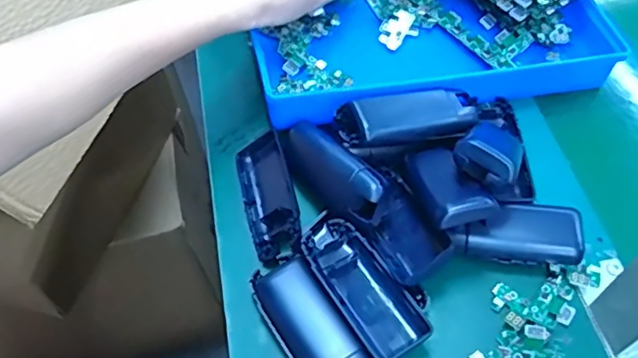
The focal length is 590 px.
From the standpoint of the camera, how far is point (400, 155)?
468mm

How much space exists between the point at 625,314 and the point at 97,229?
0.639 m

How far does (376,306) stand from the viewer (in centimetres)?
39.6

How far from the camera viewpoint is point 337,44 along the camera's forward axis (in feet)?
1.753

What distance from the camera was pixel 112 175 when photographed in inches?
31.27

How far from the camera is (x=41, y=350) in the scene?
1.132m

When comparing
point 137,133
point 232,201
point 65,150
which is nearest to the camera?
point 232,201

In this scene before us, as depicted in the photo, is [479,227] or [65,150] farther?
[65,150]

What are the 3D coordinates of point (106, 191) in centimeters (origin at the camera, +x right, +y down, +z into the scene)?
(-28.4, 1.7, 78.9)

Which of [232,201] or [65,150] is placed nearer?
[232,201]

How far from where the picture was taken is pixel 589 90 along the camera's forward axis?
1.724ft

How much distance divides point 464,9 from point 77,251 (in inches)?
21.17

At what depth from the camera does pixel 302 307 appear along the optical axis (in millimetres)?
391

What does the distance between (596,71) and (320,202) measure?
0.906ft

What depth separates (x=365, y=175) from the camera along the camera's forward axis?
415mm

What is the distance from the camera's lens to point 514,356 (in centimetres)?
38.3

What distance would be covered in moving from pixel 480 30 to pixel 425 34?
0.053 m

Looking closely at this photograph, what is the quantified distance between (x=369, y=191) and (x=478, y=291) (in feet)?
0.353

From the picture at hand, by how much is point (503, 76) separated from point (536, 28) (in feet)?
0.305

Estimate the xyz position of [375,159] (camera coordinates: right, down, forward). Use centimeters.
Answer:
(4.6, -1.6, 46.9)

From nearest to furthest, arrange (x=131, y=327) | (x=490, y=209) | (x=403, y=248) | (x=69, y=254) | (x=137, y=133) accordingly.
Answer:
1. (x=490, y=209)
2. (x=403, y=248)
3. (x=69, y=254)
4. (x=137, y=133)
5. (x=131, y=327)

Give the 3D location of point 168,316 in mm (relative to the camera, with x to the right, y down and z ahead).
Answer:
(-298, 272, 1166)

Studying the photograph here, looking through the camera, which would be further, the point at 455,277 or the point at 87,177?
the point at 87,177
